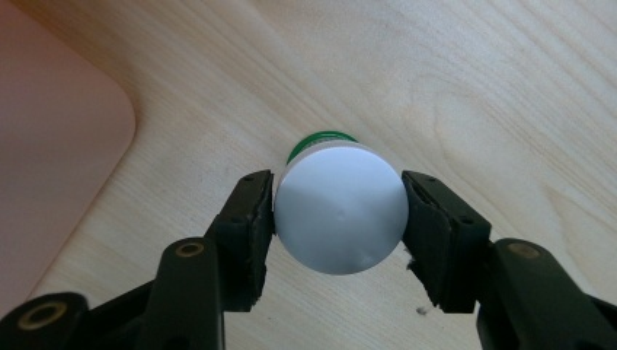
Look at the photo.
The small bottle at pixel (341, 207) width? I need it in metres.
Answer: roughly 0.037 m
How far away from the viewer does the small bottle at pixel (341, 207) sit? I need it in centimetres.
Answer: roughly 8.5 cm
